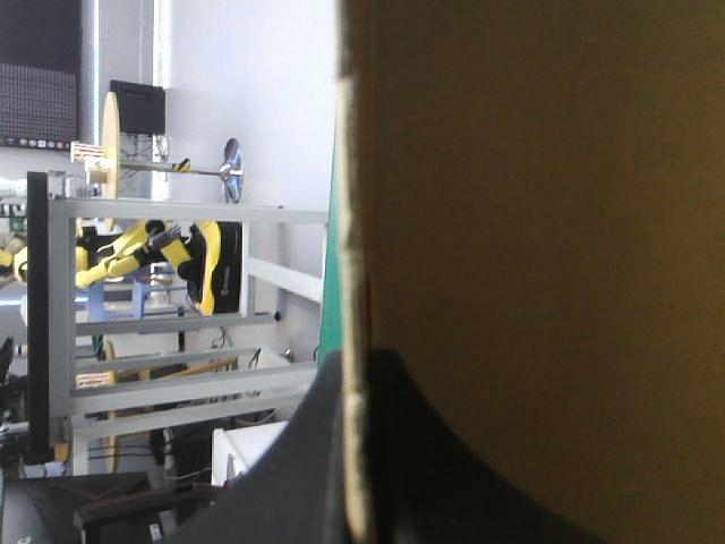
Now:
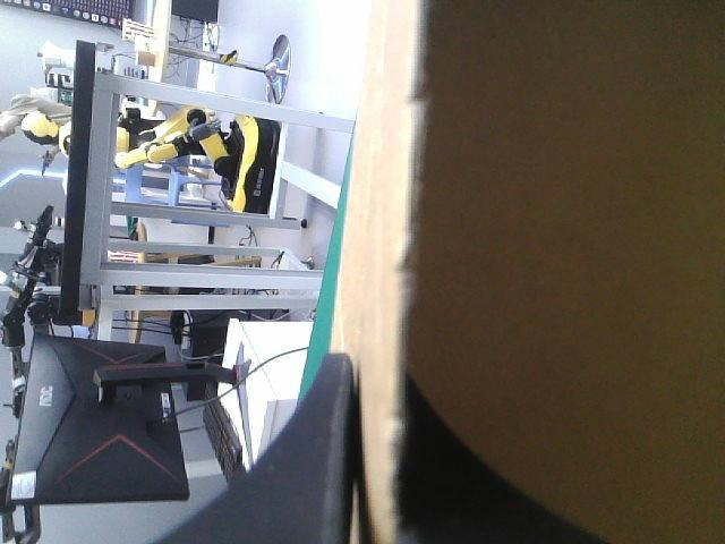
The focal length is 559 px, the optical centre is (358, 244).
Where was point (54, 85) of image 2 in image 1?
[6, 215]
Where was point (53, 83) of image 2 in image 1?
[4, 213]
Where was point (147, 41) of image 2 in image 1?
[98, 160]
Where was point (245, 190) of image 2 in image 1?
[212, 292]
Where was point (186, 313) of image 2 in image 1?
[165, 430]
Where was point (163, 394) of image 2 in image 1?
[152, 526]
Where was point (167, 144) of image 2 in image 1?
[127, 257]
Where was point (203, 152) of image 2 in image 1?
[164, 259]
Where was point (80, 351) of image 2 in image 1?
[57, 492]
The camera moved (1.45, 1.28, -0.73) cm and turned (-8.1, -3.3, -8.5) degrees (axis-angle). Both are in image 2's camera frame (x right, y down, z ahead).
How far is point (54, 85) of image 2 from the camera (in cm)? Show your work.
Same point in image 1: (6, 215)
Lens distortion: small
Without the rotation = (6, 215) rotated by (8.1, 3.3, 8.5) degrees = (56, 88)
Disparity in y = 88 - 85 = 3 px, too small to triangulate
Depth by eye ≈ 241.2 cm
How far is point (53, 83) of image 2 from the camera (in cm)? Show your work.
Same point in image 1: (4, 213)
Lens distortion: small
Without the rotation = (4, 213) rotated by (8.1, 3.3, 8.5) degrees = (54, 86)
Disparity in y = 86 - 83 = 3 px, too small to triangulate
Depth by eye ≈ 241.2 cm
